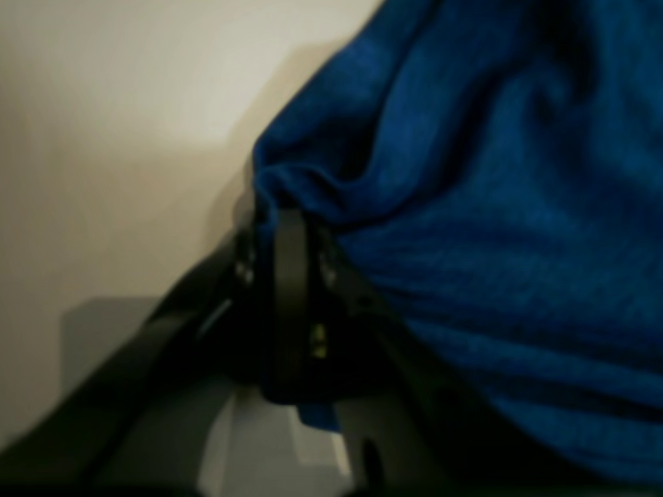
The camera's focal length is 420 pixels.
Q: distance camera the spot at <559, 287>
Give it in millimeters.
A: 124
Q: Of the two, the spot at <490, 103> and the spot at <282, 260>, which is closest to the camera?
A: spot at <282, 260>
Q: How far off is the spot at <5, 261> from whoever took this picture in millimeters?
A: 122
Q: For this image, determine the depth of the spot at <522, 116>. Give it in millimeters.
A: 127
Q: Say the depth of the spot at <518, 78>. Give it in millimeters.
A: 129
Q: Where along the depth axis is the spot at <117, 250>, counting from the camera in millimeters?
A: 121
